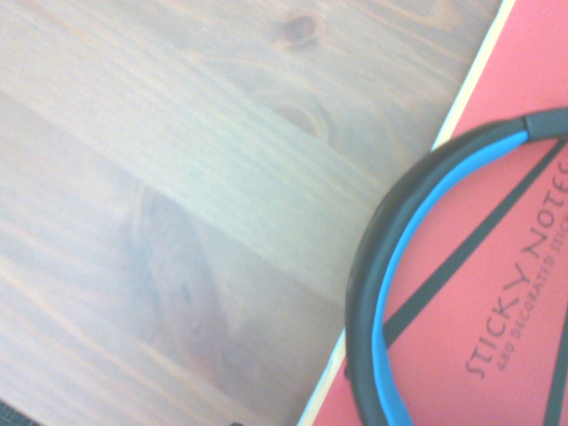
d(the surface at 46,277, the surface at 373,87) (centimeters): 13.4
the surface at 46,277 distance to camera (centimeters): 18.8
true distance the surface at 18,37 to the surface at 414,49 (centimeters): 14.2
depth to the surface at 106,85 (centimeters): 19.2
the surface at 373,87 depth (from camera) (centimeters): 19.7
